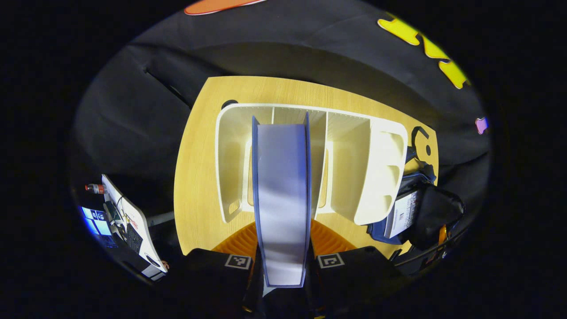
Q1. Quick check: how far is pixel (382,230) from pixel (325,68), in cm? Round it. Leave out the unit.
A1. 60

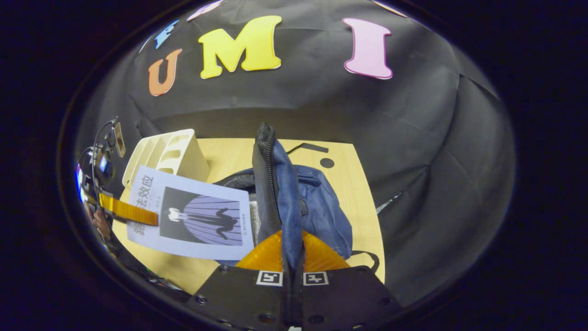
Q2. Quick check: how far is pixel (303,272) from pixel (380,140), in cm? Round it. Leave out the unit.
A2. 69

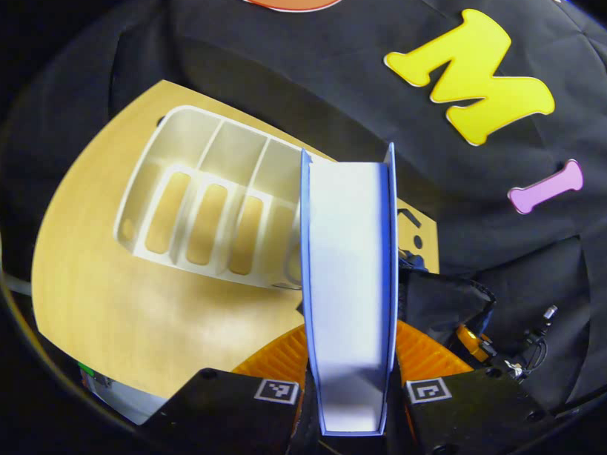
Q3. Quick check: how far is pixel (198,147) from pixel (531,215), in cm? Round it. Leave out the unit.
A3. 96

